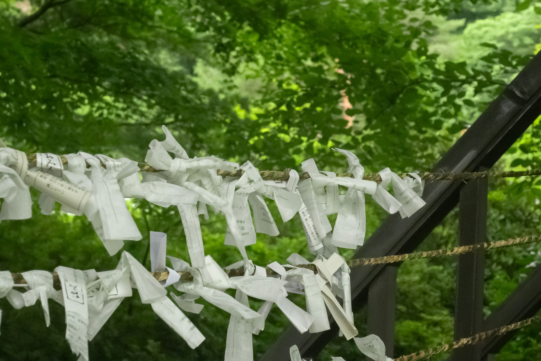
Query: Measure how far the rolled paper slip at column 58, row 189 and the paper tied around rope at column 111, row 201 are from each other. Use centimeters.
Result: I get 5.8 cm.
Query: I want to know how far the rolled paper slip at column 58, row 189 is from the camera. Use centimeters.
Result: 71.7 cm or so.
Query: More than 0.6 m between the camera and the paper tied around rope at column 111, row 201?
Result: Yep.
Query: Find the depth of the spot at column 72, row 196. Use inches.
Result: Approximately 28.5 in.
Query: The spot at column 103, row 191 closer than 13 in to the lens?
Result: Nope.
